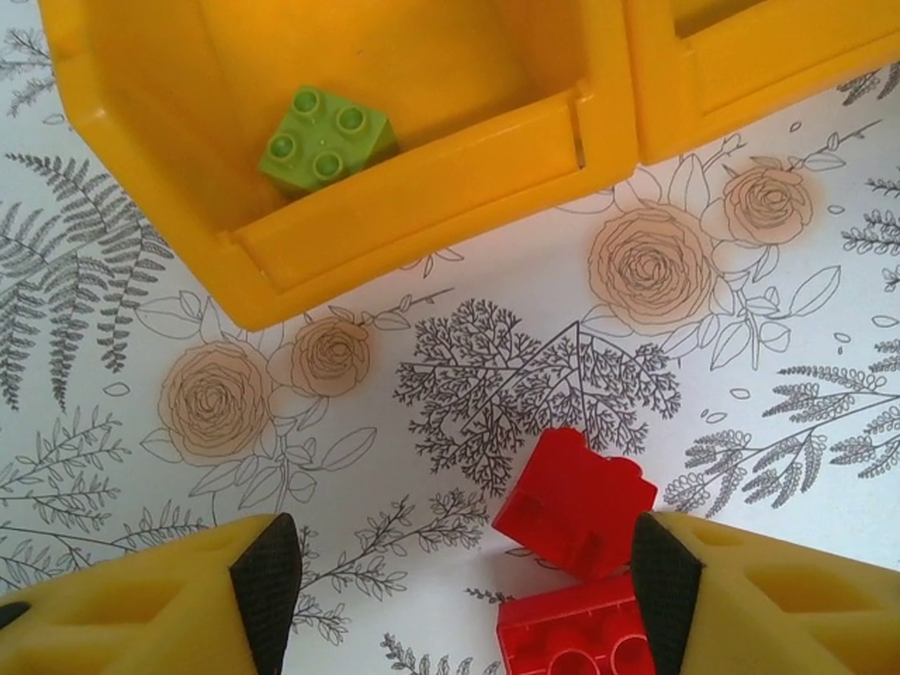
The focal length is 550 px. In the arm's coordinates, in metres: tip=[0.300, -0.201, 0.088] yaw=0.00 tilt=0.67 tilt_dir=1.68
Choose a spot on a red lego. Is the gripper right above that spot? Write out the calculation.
Red lego: at (573, 506)
Going straight down, the gripper lands at: (485, 504)
Offset right in the image ~ 0.023 m
Offset up in the image ~ 0.001 m
Image right, in the arm's axes = (cos(yaw), sin(yaw)) = (cos(0.00), sin(0.00)) = (1.000, 0.000)
Image up, in the arm's axes = (-sin(yaw), cos(yaw)) = (0.000, 1.000)
Move = offset right * image right + offset up * image up = 0.023 * (1.000, 0.000) + 0.001 * (0.000, 1.000) = (0.023, 0.001) m
New position = tip + move = (0.300, -0.201) + (0.023, 0.001) = (0.323, -0.200) m
Distance to move = sqrt(0.023**2 + 0.001**2) = 0.023 m
Lined up (within 0.02 m)? 0.023 >= 0.02, so no
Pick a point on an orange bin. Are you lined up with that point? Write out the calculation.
Orange bin: at (508, 97)
Going straight down, the gripper lands at: (485, 504)
Offset right in the image ~ 0.011 m
Offset up in the image ~ 0.132 m
Image right, in the arm's axes = (cos(yaw), sin(yaw)) = (cos(0.00), sin(0.00)) = (1.000, 0.000)
Image up, in the arm's axes = (-sin(yaw), cos(yaw)) = (0.000, 1.000)
Move = offset right * image right + offset up * image up = 0.011 * (1.000, 0.000) + 0.132 * (0.000, 1.000) = (0.011, 0.132) m
New position = tip + move = (0.300, -0.201) + (0.011, 0.132) = (0.311, -0.069) m
Distance to move = sqrt(0.011**2 + 0.132**2) = 0.132 m
Lined up (within 0.02 m)? 0.132 >= 0.02, so no
